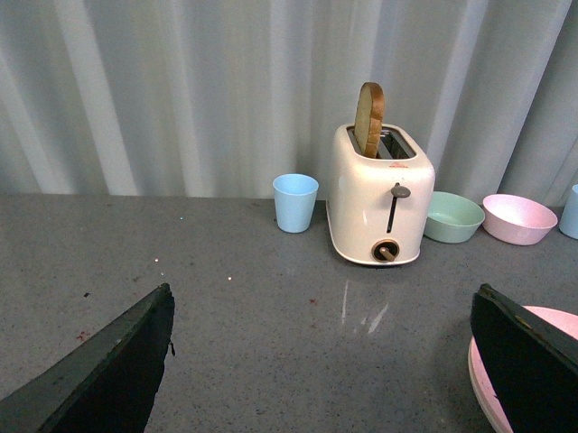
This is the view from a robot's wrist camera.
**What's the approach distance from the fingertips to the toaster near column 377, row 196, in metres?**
Roughly 0.357m ahead of the tips.

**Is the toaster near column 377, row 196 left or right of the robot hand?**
right

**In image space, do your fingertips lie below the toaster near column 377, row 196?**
Yes.

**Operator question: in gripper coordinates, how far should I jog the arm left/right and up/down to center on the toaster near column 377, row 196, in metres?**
It's 0.111m right and 0.142m down in the gripper's frame.

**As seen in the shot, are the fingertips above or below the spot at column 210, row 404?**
The fingertips appear above the spot at column 210, row 404 in the shot.

